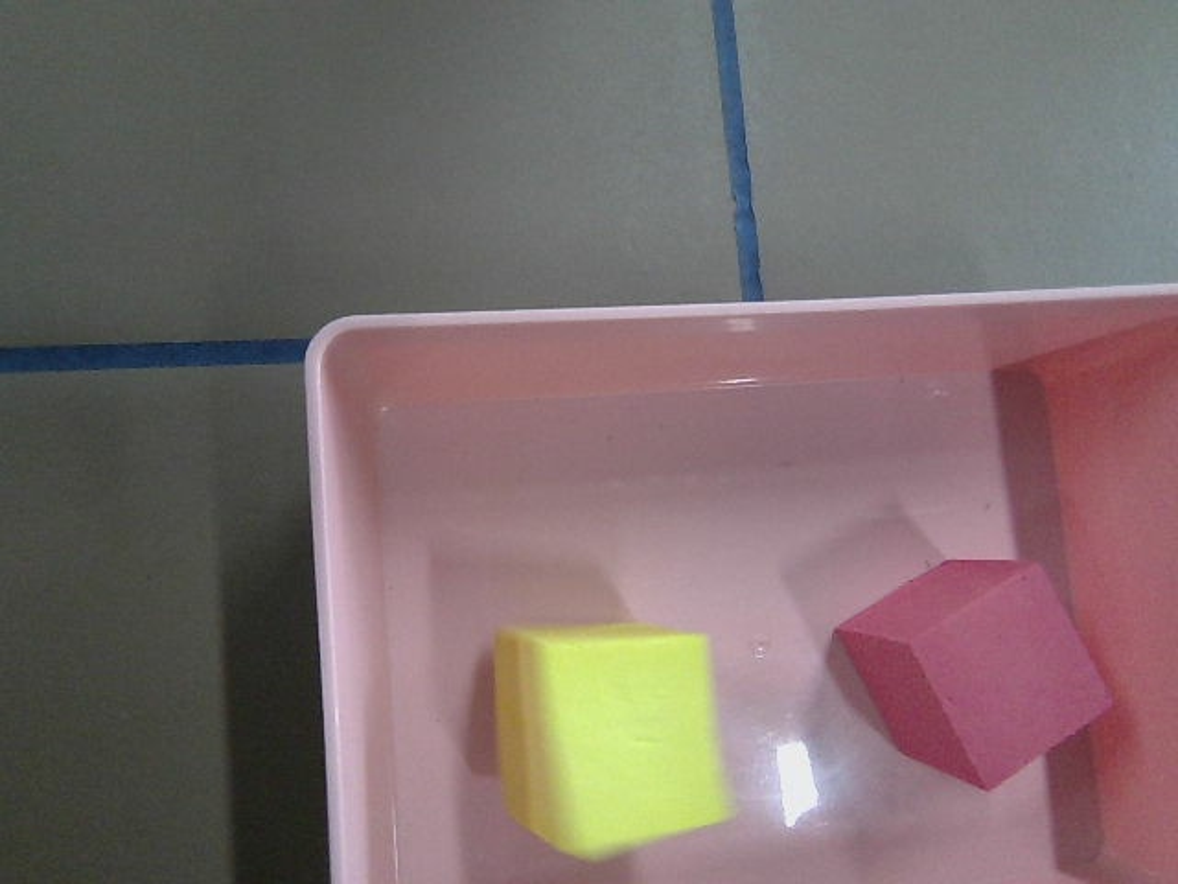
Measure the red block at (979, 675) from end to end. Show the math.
Actual span ≈ 8.5 cm
Edge pixels: (924, 573), (1028, 764)
Span in pixels = sqrt((1028 - 924)^2 + (764 - 573)^2) = 217 px
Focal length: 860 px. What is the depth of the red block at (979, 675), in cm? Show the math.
Depth = focal length * actual span / span in pixels = 860 * 8.5 / 217 = 33.7 cm
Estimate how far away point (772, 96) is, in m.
0.396
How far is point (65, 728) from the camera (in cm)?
31.6
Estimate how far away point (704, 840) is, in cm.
34.8
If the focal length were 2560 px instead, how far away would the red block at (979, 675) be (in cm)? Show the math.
Depth = focal length * actual span / span in pixels = 2560 * 8.5 / 217 = 100.3 cm
